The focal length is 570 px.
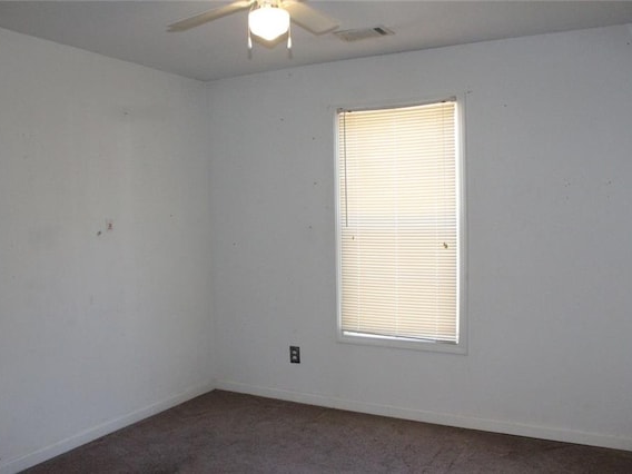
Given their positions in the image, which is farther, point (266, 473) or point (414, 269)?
point (414, 269)

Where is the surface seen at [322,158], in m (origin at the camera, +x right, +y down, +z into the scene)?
(0.04, -0.57, 4.18)

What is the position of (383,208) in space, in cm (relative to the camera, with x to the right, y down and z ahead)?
(47, -20, 400)

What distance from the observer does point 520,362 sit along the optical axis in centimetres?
362

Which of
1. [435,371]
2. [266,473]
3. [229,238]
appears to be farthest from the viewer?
[229,238]

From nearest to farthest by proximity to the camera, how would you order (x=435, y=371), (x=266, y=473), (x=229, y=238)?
(x=266, y=473) → (x=435, y=371) → (x=229, y=238)

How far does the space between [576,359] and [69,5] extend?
11.2 ft

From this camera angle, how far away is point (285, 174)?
14.2 ft

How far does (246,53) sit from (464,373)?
2564 mm

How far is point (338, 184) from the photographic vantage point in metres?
4.15

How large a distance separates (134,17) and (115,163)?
1145mm

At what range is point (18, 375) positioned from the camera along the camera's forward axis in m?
3.24

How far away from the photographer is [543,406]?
140 inches

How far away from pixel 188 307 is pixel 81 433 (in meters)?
1.21

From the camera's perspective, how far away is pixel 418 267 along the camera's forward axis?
3.90 metres

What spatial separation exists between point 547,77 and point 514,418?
213cm

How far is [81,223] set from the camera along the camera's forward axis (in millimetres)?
3620

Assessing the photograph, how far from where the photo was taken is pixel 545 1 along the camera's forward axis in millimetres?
2919

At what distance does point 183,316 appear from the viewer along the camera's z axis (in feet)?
14.6

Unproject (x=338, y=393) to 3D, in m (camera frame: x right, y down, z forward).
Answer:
(0.17, 1.14, 4.19)

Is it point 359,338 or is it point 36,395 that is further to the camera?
point 359,338

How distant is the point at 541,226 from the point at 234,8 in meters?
2.23
